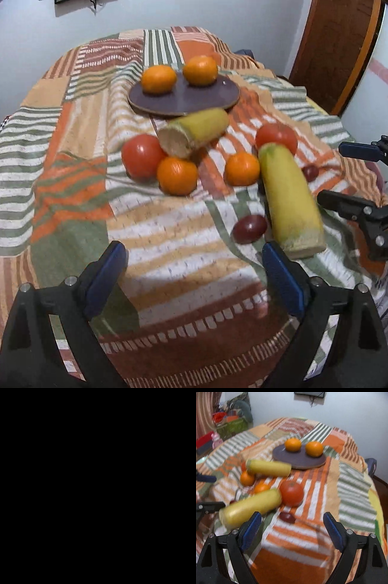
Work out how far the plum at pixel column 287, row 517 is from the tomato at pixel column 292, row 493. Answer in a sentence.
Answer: It comes to 1.7 inches.
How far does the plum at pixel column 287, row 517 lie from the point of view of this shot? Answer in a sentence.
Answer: The plum at pixel column 287, row 517 sits about 5.6 inches away.
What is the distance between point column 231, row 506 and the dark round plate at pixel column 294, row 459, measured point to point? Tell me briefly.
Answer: Around 9.6 inches.
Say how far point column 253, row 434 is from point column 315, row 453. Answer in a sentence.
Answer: The distance is about 13.9 inches.
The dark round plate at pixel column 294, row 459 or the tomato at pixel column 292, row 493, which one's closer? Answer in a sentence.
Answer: The tomato is closer.
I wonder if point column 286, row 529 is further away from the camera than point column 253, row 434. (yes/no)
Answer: no
